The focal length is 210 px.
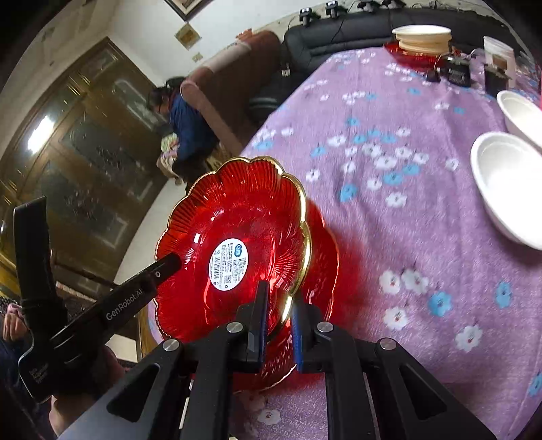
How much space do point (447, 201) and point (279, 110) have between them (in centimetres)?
35.2

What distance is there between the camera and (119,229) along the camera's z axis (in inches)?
89.12

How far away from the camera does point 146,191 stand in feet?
8.204

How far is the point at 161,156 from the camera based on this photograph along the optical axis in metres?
2.055

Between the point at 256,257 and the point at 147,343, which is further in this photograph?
the point at 147,343

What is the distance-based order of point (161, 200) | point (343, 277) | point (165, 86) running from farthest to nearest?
point (161, 200), point (165, 86), point (343, 277)

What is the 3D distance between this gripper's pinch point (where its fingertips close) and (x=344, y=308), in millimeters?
62

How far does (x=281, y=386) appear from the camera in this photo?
5.40 inches

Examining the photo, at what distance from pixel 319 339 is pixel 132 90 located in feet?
11.114

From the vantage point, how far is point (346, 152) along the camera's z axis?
23.8 centimetres

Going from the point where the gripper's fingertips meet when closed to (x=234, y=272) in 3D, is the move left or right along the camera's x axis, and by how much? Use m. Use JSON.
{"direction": "left", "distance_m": 0.032}

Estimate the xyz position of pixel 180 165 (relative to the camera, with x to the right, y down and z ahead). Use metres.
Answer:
(-0.765, -0.539, 1.486)

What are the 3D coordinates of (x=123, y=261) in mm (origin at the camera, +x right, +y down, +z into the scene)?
(-2114, 389, 2307)

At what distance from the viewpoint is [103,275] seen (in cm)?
209.8

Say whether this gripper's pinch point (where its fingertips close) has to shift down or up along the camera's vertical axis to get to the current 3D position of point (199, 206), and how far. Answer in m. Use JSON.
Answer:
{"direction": "up", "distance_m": 0.060}

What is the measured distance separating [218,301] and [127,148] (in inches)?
118.81

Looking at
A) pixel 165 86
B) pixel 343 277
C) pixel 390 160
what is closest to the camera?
pixel 343 277

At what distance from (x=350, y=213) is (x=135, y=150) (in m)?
3.058

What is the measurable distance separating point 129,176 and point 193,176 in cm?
148.3

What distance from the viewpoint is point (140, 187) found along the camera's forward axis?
2.414 m

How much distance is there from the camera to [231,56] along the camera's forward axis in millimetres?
956

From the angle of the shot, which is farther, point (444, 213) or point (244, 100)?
point (244, 100)

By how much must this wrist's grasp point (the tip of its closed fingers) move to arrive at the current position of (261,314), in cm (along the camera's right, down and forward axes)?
(-0.7, -0.2, -4.7)

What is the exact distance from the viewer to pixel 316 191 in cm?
22.9

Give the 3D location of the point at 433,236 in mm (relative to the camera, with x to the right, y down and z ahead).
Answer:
(137, 3, 144)

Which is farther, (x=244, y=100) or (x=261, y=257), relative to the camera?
(x=244, y=100)

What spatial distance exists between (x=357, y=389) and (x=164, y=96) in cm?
163.1
